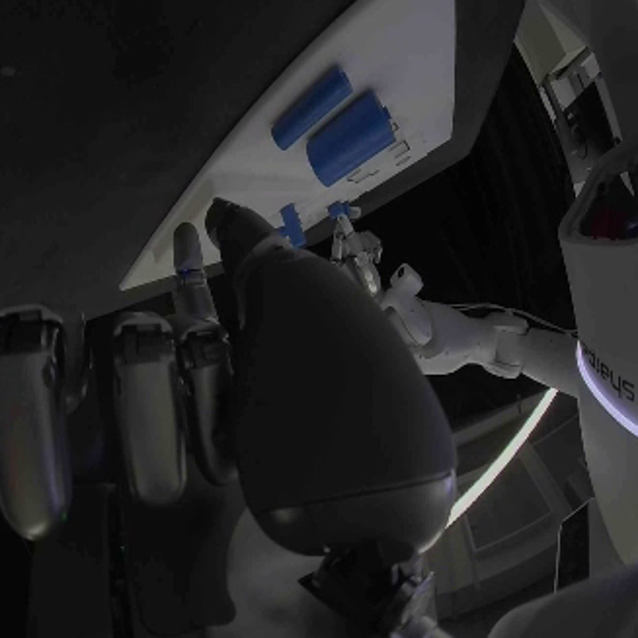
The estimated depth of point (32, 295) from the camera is 5.7 inches.
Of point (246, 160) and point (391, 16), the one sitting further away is point (246, 160).
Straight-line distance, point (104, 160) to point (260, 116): 3.5 inches.
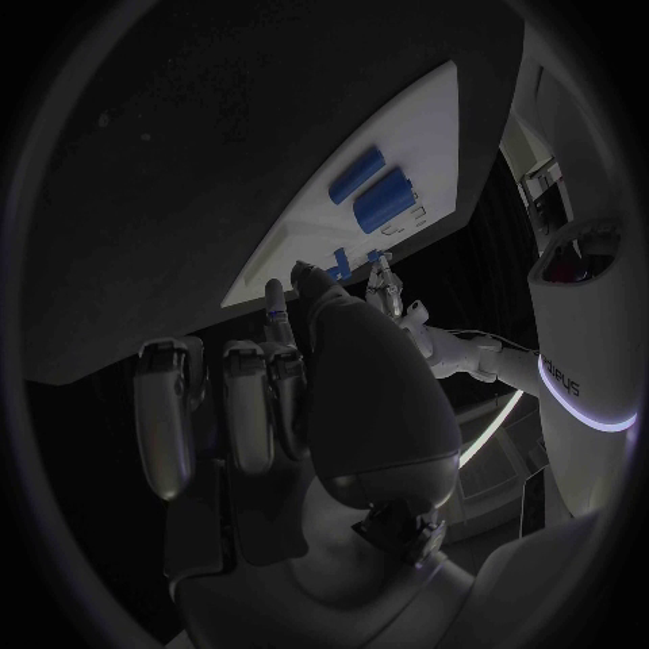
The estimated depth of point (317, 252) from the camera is 10.1 inches.
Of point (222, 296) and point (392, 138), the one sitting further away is point (222, 296).
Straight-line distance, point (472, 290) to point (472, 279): 3.6 inches.
